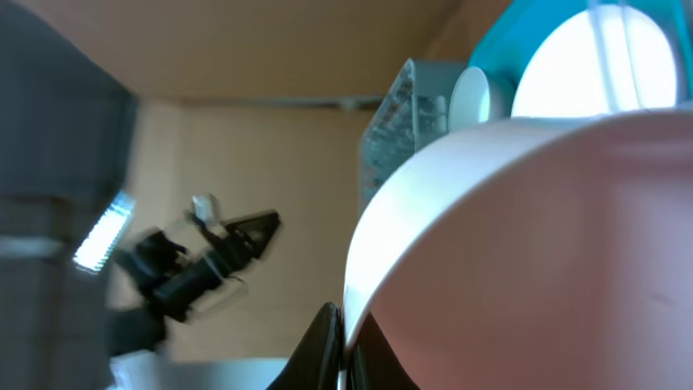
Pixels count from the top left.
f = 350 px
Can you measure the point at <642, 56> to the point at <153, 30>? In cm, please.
It's about 77.9 cm.
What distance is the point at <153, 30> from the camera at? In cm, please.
The camera is 69.8 cm from the point at <153, 30>.
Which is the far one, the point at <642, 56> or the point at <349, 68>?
Probably the point at <349, 68>.
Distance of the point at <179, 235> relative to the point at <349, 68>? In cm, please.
Approximately 58.3 cm.
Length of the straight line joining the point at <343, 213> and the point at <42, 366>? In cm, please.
Close to 275.7 cm.
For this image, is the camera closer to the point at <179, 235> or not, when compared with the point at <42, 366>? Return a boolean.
True
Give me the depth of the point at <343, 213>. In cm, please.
Somewhere near 115.0 cm.
